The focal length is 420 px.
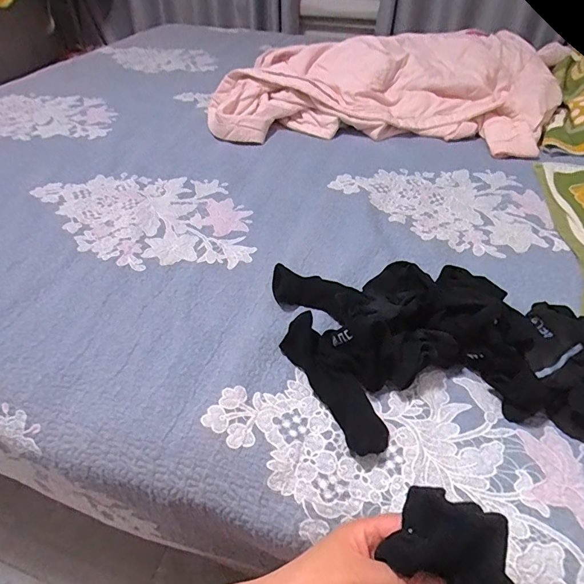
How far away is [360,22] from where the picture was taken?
2301 mm

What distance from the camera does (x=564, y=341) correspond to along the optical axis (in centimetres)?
49.2

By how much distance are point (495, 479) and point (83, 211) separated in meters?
0.777

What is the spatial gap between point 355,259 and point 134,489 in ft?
1.486

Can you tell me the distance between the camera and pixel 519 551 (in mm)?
392

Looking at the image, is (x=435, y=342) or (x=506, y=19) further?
(x=506, y=19)

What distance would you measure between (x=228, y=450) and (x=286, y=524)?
9.8 cm

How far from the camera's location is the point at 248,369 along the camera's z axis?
1.736ft

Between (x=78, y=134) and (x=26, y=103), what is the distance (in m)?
0.211

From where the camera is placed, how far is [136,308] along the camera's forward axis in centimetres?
61.4

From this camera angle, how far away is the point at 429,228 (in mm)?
758

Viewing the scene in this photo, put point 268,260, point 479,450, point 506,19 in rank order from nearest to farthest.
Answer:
point 479,450
point 268,260
point 506,19

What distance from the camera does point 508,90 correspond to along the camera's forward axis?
1075 mm

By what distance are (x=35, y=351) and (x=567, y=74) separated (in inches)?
54.06

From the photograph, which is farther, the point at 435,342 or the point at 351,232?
the point at 351,232

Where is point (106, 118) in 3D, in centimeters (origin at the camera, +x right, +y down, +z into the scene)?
(-47.6, -44.5, 106.9)

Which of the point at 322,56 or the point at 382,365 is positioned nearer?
the point at 382,365

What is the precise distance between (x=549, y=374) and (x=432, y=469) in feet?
0.593

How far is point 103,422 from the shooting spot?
49.4cm

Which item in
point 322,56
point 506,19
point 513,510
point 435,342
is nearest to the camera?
point 513,510

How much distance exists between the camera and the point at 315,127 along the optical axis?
3.382 ft

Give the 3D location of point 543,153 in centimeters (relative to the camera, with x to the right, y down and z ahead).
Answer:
(56.7, -31.3, 94.3)

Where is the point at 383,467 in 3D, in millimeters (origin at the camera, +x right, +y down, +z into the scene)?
(98, 187, 447)
